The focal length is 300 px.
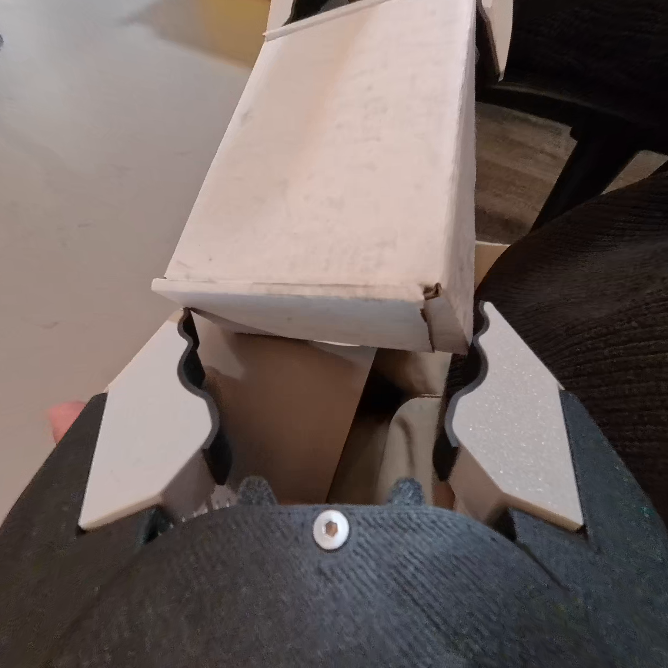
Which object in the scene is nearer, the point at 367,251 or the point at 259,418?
the point at 367,251

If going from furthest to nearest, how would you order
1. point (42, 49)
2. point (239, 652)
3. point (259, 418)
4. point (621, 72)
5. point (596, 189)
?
point (596, 189) > point (42, 49) > point (621, 72) > point (259, 418) > point (239, 652)

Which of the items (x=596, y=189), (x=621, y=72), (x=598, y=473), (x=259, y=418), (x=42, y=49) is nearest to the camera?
(x=598, y=473)

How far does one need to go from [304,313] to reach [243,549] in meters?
0.067

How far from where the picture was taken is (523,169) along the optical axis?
1439 millimetres

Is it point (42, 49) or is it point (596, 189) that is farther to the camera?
point (596, 189)

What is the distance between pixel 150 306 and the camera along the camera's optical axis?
0.162 metres

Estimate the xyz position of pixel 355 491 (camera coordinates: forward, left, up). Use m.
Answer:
(0.144, -0.010, -0.075)

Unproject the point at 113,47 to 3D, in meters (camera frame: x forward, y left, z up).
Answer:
(0.259, 0.196, 0.254)

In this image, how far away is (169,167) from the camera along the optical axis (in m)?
0.207

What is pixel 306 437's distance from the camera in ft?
0.470

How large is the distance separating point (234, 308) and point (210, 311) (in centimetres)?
1.7

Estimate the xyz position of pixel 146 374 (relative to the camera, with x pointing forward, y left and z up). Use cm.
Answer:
(8.8, 5.5, -1.2)

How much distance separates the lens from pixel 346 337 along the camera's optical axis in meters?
0.118

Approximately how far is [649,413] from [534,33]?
0.286 m

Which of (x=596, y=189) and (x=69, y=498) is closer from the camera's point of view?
(x=69, y=498)

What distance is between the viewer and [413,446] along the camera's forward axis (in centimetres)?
17.2

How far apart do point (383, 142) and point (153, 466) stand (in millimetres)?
112

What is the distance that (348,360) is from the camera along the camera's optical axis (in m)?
0.162

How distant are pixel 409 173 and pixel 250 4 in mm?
406

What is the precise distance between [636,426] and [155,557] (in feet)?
0.561

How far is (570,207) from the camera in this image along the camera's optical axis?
0.350m

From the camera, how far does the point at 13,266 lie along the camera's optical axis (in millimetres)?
163
